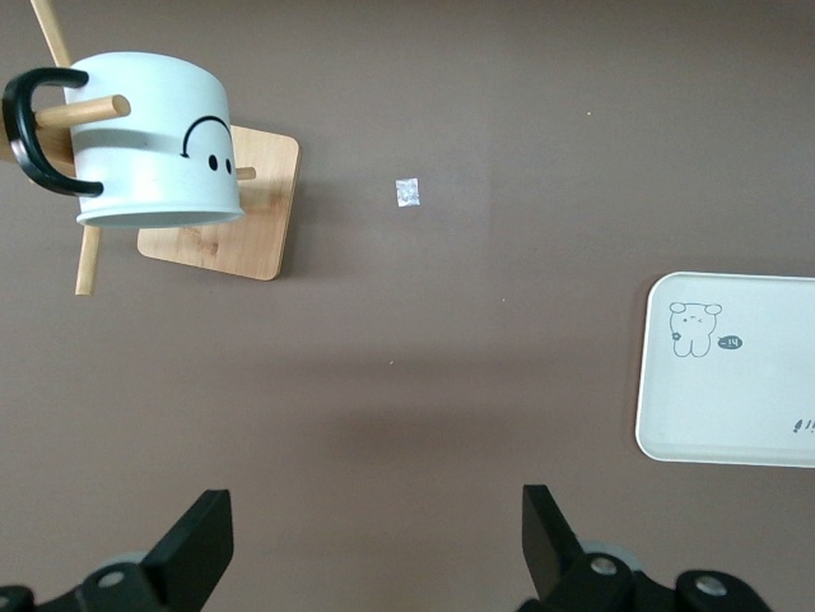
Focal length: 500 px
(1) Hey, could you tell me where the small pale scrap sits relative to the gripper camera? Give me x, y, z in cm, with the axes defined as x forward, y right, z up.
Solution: (55.3, -0.2, 14.1)
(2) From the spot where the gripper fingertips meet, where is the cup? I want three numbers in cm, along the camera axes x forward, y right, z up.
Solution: (10.8, -13.2, 14.3)
